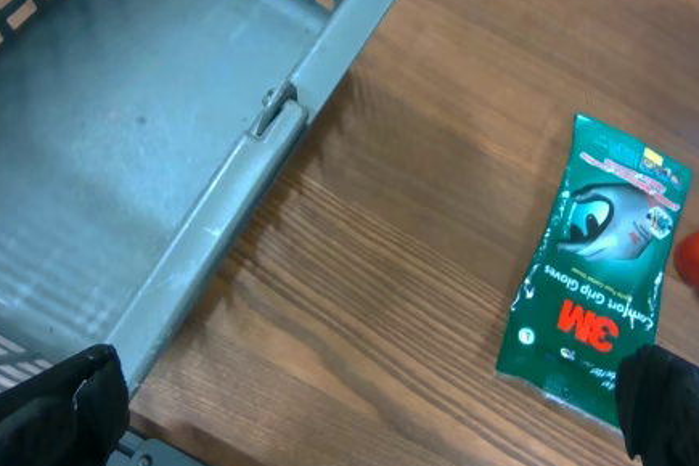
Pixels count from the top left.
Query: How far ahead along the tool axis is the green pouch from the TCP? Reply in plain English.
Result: The green pouch: 12.1 in.
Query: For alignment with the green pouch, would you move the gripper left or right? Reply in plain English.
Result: Right for the green pouch.
